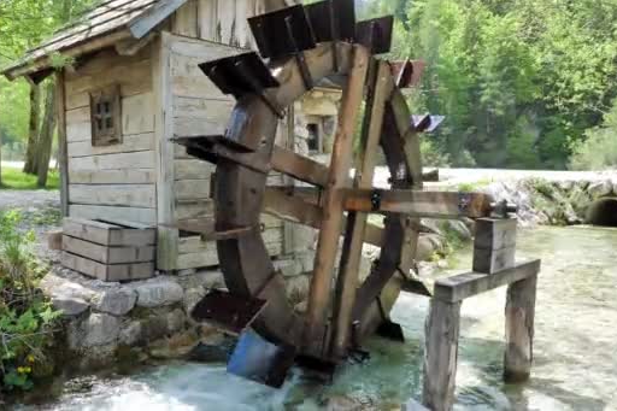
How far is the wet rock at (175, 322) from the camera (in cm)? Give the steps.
Edges: (176, 309), (176, 331)
True size ~ 19.8 cm
Apparent size = 331 - 309 = 22 px
Focal length ~ 560 px
Depth = focal length * true size / apparent size = 560 * 19.8 / 22 = 504.0 cm
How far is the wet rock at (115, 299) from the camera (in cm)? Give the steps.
Edges: (96, 301), (136, 301)
True size ~ 32.8 cm
Apparent size = 136 - 96 = 40 px
Depth = focal length * true size / apparent size = 560 * 32.8 / 40 = 459.2 cm
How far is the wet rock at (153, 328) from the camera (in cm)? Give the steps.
Edges: (154, 314), (154, 340)
True size ~ 21.4 cm
Apparent size = 340 - 314 = 26 px
Depth = focal length * true size / apparent size = 560 * 21.4 / 26 = 460.9 cm
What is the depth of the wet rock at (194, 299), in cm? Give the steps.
Edges: (206, 289), (186, 313)
True size ~ 28.5 cm
Apparent size = sqrt((206 - 186)**2 + (313 - 289)**2) = 31 px
Depth = focal length * true size / apparent size = 560 * 28.5 / 31 = 514.8 cm
